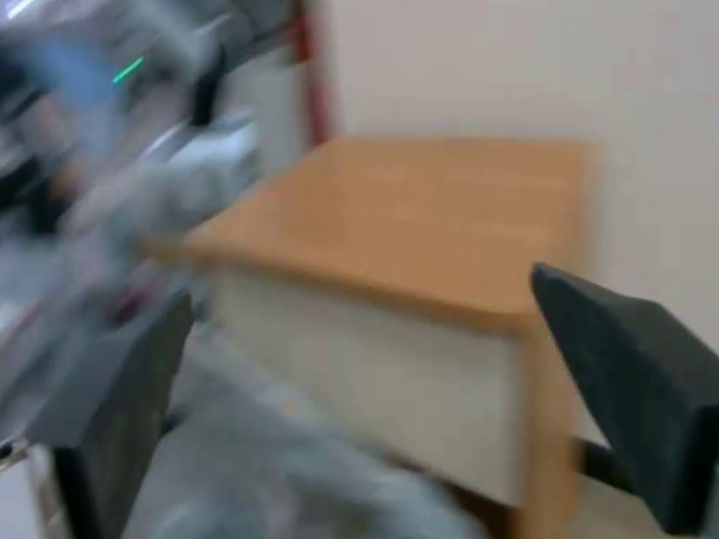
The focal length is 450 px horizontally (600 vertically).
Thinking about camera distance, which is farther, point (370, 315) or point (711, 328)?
point (711, 328)

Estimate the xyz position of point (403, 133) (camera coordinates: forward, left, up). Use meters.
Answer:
(0.713, -0.069, 0.164)

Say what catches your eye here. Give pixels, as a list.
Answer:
- table [430, 210]

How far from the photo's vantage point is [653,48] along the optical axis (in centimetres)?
59.1

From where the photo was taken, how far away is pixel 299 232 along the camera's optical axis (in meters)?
0.479

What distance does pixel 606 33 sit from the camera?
1.957ft

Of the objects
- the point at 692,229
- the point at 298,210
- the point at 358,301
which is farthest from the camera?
the point at 692,229

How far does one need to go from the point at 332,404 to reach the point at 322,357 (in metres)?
0.049

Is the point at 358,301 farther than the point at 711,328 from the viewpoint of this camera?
No

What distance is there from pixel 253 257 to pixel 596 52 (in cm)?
49.9

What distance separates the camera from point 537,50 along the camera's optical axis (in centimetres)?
62.4

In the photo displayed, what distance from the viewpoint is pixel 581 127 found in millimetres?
649

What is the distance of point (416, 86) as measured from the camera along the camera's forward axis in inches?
26.93

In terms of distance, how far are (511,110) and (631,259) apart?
25.5cm

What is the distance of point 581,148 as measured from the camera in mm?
660

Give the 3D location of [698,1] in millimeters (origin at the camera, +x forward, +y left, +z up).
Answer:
(560, -412, 246)

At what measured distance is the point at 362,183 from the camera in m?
0.554

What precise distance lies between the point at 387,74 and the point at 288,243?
325 mm
